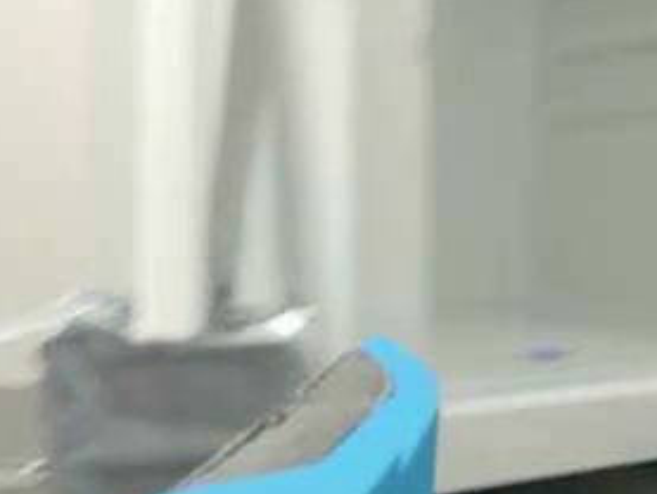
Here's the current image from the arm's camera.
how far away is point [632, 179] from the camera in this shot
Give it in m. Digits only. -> 0.626
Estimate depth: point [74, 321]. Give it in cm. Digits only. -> 34.4
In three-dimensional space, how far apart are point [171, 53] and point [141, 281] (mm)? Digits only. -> 80
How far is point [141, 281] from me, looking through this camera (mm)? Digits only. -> 354
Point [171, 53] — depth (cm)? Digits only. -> 36.3
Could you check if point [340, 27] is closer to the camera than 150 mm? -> No.
